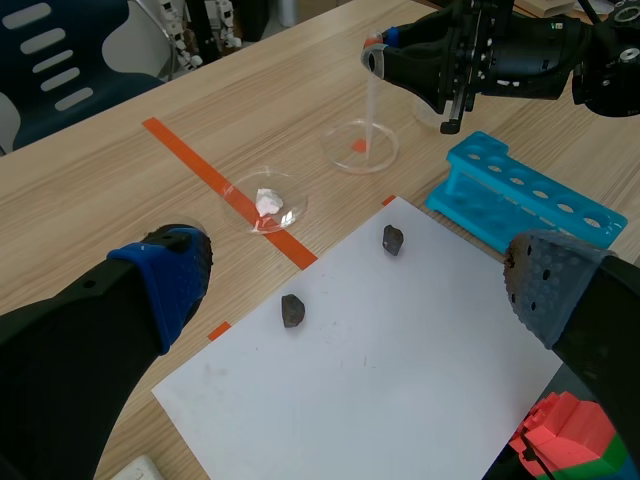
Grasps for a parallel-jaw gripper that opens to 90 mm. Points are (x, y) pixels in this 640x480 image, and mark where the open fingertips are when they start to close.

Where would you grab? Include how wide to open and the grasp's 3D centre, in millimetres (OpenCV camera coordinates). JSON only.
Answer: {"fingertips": [[271, 315], [316, 312]], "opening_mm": 39, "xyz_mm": [-25, 57, 337]}

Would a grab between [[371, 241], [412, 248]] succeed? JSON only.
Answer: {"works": true}

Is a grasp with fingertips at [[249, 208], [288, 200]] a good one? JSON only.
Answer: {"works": true}

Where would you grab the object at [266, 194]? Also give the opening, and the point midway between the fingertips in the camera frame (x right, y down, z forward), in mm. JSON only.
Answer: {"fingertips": [[246, 209], [292, 202]], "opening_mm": 49, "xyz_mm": [-57, -43, 416]}

